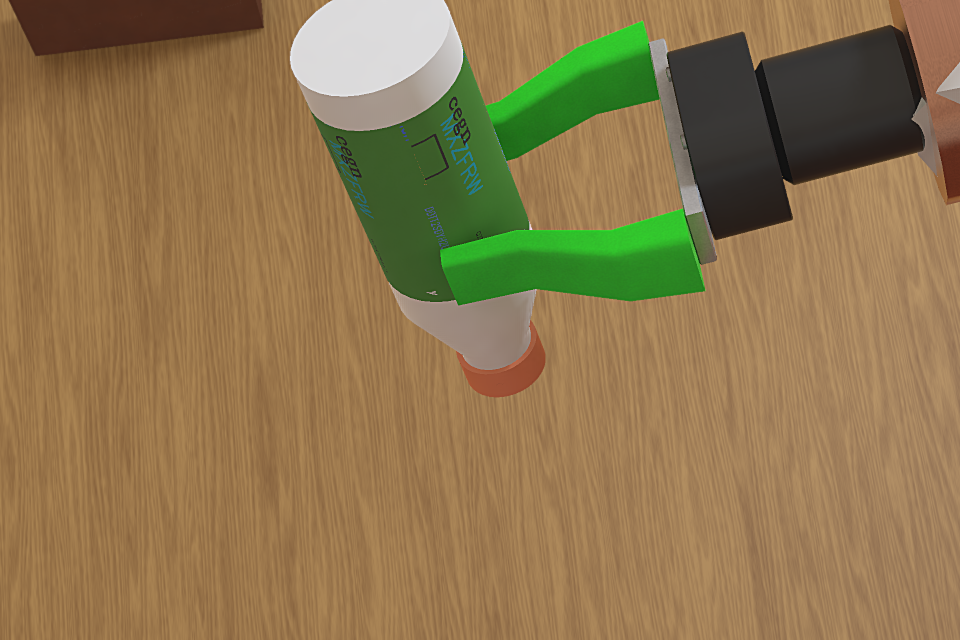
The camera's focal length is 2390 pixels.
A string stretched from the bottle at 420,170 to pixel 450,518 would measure 1.1 metres.
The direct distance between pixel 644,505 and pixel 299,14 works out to 0.5 metres.
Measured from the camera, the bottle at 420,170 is 0.8 metres away.
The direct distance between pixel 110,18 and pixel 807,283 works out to 0.6 metres.
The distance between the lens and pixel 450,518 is 1.9 metres.
